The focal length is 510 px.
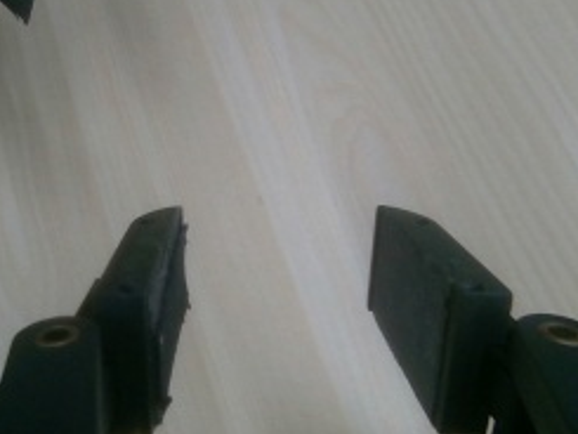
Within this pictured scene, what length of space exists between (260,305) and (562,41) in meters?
0.246

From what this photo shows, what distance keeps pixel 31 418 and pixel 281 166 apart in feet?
0.782

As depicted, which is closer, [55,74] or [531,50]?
[55,74]

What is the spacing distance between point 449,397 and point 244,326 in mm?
188

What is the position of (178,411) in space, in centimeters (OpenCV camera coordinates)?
(-5.3, 9.3, 24.1)

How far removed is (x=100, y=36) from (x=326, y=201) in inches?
6.50

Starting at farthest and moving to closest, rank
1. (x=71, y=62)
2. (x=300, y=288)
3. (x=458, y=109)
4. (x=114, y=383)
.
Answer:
(x=458, y=109) → (x=71, y=62) → (x=300, y=288) → (x=114, y=383)

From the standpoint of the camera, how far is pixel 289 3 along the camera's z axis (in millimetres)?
315

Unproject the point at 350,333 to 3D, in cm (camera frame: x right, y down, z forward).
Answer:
(3.0, 5.9, 26.3)

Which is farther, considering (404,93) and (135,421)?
(404,93)

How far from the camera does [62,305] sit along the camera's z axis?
0.814 feet

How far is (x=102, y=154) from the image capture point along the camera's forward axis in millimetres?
273

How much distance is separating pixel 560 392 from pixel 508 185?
25.5 centimetres

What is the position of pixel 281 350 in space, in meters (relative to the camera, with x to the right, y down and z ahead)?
(-0.004, 0.066, 0.256)

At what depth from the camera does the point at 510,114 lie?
31.0 cm

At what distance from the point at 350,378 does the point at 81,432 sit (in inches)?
8.64

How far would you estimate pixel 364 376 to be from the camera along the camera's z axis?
0.845ft

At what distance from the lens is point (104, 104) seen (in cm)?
28.1

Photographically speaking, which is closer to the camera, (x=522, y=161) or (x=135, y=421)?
(x=135, y=421)

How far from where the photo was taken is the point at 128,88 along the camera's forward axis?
0.286m

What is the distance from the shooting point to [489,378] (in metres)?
0.076

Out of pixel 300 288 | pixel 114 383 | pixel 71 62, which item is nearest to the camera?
pixel 114 383

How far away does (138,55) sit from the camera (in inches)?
11.51
